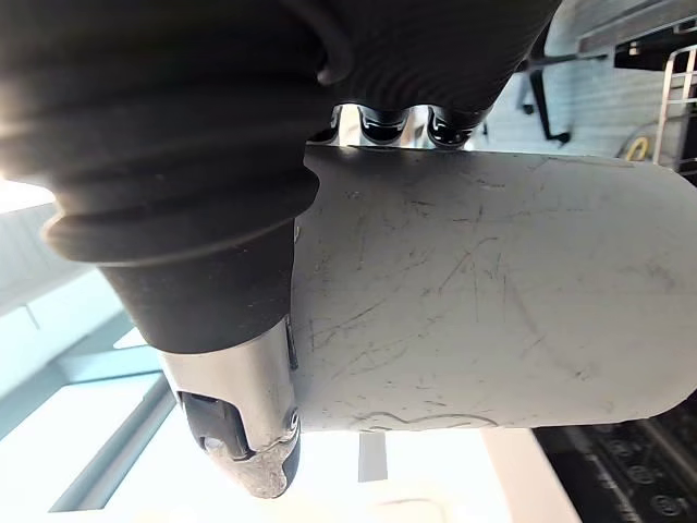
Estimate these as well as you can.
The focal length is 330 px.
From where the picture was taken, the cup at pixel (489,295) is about 7.6 centimetres away.
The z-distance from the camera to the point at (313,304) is 7.5 centimetres.
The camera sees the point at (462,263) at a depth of 7.5 centimetres.
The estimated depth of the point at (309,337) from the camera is 7.6 centimetres.
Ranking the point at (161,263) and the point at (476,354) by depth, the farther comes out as the point at (476,354).
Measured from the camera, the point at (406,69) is 6.5 centimetres away.
